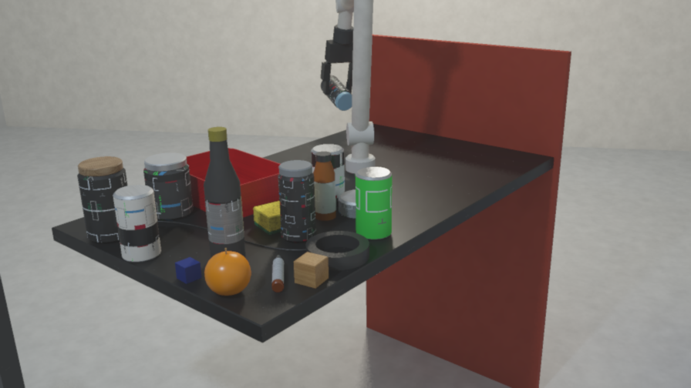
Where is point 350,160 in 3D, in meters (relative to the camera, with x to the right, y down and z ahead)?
(0.012, -0.078, 1.578)

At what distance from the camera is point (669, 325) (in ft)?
7.446

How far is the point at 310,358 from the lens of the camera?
6.981ft

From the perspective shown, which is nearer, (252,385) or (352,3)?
(352,3)

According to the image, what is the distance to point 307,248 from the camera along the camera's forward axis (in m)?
1.151

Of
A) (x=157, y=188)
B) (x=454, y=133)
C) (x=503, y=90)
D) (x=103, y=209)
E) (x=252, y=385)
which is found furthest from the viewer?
(x=252, y=385)

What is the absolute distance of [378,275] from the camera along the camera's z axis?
86.16 inches

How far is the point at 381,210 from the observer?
1.211 meters

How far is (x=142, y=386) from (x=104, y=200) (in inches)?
39.09

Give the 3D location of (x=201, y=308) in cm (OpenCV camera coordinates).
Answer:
(-22.4, 17.8, 105.3)

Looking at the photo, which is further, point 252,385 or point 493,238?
point 252,385

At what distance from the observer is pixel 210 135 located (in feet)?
3.570

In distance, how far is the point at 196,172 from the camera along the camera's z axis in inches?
60.49

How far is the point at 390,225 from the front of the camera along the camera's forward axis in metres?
1.239

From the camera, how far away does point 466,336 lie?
79.73 inches

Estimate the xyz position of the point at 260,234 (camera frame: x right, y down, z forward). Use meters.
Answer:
(-0.160, 0.076, 1.269)

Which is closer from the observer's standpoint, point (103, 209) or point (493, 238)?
point (103, 209)

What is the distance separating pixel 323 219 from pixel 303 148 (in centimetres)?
49.8

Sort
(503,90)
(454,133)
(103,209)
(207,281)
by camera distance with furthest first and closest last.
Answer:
(454,133) → (503,90) → (103,209) → (207,281)

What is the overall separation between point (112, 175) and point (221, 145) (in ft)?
0.812

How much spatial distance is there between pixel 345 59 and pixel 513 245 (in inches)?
28.14

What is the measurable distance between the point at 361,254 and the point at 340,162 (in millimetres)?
276

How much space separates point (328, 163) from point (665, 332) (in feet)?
4.988
